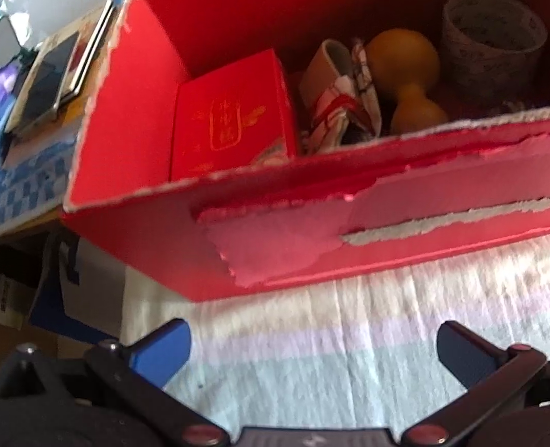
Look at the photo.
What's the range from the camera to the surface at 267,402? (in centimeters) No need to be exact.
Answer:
Approximately 21 centimeters
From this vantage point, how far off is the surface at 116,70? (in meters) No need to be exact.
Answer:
Approximately 0.19 meters
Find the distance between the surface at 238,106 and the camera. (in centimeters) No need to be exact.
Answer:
Approximately 25 centimeters
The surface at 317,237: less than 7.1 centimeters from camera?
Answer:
Nope
